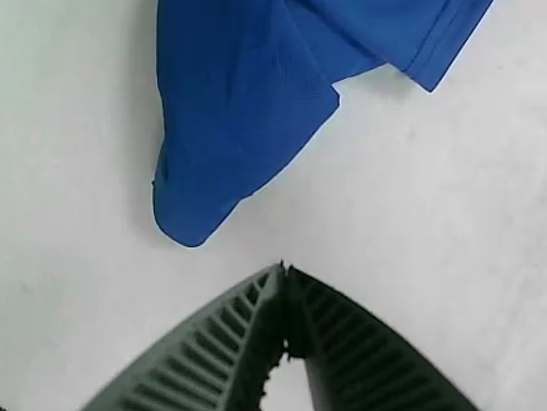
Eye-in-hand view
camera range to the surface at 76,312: 33.5 centimetres.
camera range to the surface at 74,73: 33.0 centimetres.
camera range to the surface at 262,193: 30.2 centimetres.
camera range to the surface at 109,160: 32.6 centimetres.
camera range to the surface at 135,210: 32.3 centimetres.
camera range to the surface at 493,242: 27.0 centimetres.
